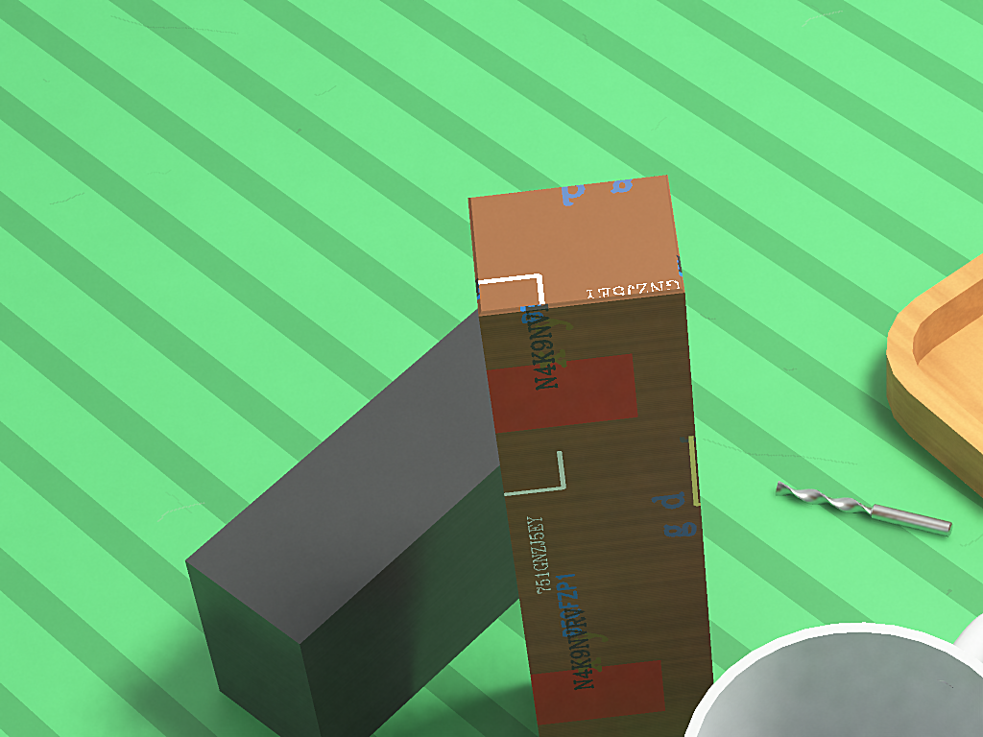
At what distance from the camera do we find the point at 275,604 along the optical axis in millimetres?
907

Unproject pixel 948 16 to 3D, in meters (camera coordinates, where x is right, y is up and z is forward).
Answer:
(0.155, 0.119, 1.122)

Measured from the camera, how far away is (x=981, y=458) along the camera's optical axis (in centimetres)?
97.4

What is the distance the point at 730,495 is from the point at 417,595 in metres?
0.115

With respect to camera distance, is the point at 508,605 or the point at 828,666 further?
the point at 508,605

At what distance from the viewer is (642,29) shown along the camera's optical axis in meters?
1.132

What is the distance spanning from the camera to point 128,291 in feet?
3.526

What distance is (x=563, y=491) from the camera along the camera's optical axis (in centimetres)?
83.3

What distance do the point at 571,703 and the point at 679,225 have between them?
0.727 feet

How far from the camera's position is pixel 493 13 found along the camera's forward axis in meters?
1.144

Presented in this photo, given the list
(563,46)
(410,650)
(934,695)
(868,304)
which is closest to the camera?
(934,695)

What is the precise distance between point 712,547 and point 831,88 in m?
0.196

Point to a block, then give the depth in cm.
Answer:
(366, 557), 91.5 cm

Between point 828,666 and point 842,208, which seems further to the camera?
point 842,208

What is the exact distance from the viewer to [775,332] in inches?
40.83

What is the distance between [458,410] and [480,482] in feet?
0.091

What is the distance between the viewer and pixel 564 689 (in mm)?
896

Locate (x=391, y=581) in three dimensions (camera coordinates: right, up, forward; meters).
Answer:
(-0.028, -0.059, 0.918)
